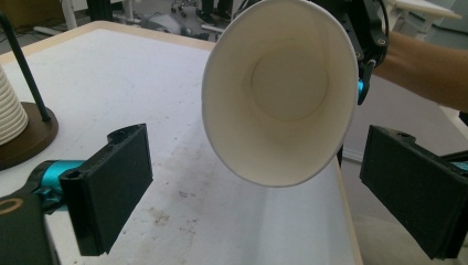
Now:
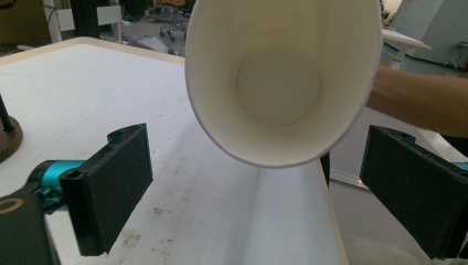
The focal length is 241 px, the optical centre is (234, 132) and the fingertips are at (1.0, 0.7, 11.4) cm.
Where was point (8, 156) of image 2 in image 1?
[49, 144]
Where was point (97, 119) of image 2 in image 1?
[121, 107]
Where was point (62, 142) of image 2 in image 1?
[93, 131]
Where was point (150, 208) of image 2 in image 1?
[176, 191]
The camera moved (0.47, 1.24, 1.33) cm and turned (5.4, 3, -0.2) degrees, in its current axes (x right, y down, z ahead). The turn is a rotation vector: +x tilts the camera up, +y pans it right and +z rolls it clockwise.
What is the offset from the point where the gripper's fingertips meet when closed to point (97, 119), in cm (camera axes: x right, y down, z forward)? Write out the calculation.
In image 1: (121, 107)
Lens distortion: small
With the camera's turn undone = (121, 107) rotated by (-5.4, -3, 0.2) degrees = (106, 129)
Shift in y = 129 − 119 = 10 px
Pixels from centre = 129 − 132 = -3 px
Depth = (focal length × move down − pixels from centre × move ahead) ÷ shift = (241 × 1.24 − (-3) × 1.33) ÷ 10 = (298.84 − (-3.99)) ÷ 10 = 302.83 ÷ 10 = 30.3 cm
Right of the camera ≈ -17.4 cm
Down from the camera ≈ -1.6 cm
From the fingertips = (right, down, depth) − fingertips = (-17.4, -1.6, 30.3) − (1.0, 0.7, 11.4) = (-18.4, -2.3, 18.9) cm
Between the fingers? no
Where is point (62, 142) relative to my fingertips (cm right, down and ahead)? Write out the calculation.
In image 1: (93, 131)
Lens distortion: small
With the camera's turn undone = (93, 131) rotated by (-5.4, -3, 0.2) degrees = (75, 154)
Shift in x = 75 − 62 = 13 px
Pixels from centre = 75 − 234 = -159 px
Depth = (focal length × move right − pixels from centre × move ahead) ÷ shift = (241 × 0.47 − (-159) × 1.33) ÷ 13 = (113.27 − (-211.47)) ÷ 13 = 324.74 ÷ 13 = 25.0 cm
Right of the camera ≈ -18.1 cm
Down from the camera ≈ 1.1 cm
From the fingertips = (right, down, depth) − fingertips = (-18.1, 1.1, 25.0) − (1.0, 0.7, 11.4) = (-19.1, 0.4, 13.6) cm
Between the fingers? no
